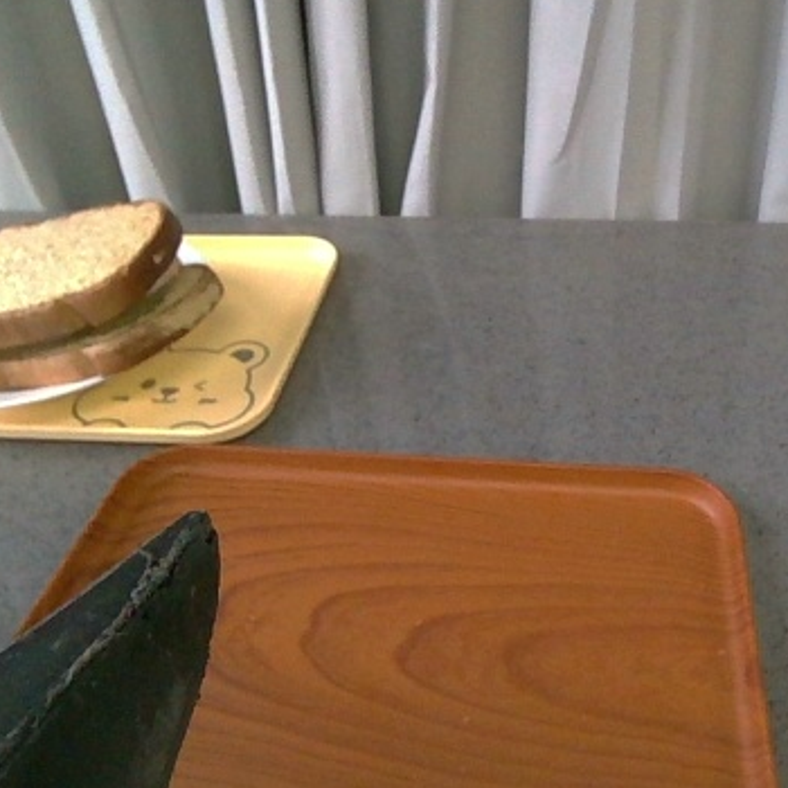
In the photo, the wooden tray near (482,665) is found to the left of the gripper.
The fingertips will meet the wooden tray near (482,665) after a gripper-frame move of 2.2 cm to the left, 23.1 cm down and 17.6 cm forward.
